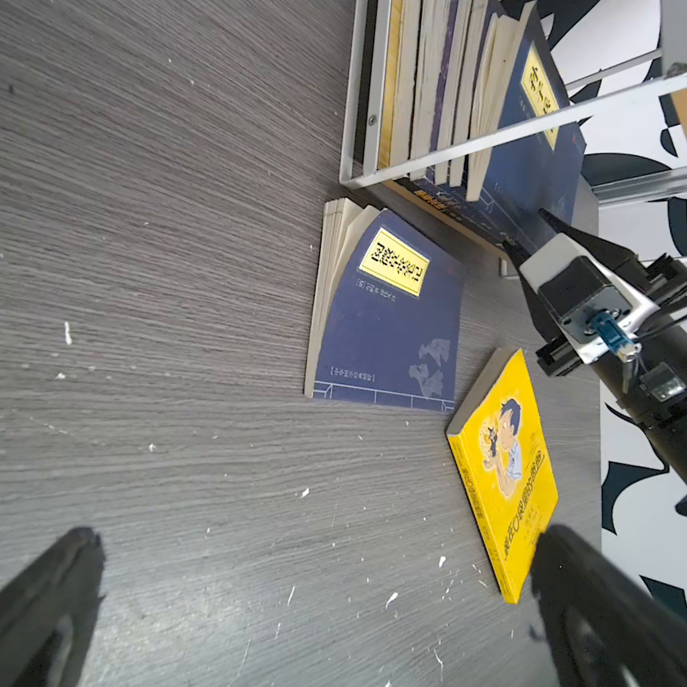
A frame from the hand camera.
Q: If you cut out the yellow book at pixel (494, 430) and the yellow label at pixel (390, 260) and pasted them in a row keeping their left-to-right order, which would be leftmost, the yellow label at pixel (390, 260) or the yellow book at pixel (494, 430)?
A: the yellow label
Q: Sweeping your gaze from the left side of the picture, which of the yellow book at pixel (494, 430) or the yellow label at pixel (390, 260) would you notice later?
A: the yellow book
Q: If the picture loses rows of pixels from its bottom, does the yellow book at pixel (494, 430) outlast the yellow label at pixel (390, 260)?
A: no
